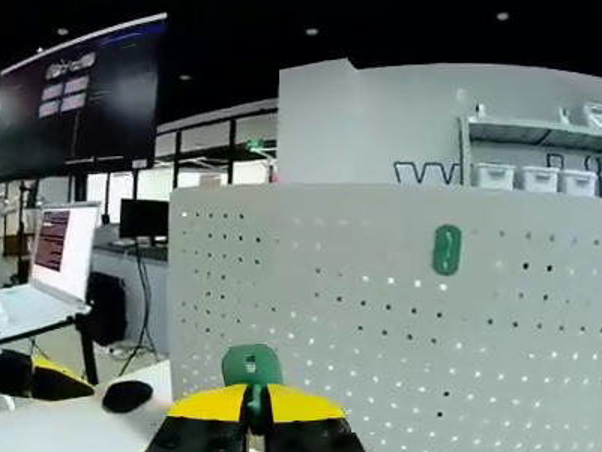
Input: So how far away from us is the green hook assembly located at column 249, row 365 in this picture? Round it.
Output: 12 centimetres
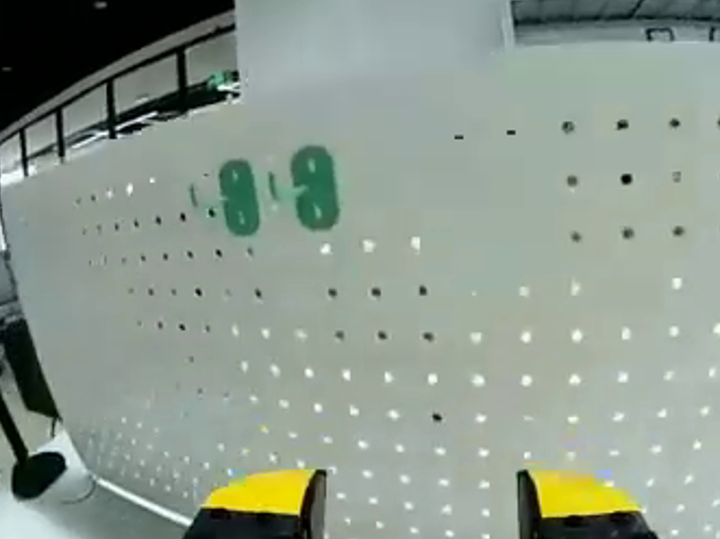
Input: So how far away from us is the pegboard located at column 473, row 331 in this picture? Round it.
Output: 23 centimetres
